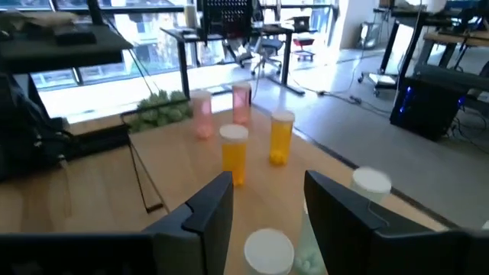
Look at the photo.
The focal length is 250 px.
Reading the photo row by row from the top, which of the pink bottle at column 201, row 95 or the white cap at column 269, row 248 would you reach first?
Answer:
the pink bottle
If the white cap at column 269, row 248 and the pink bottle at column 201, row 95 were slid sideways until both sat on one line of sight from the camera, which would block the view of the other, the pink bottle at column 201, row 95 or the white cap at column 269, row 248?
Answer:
the white cap
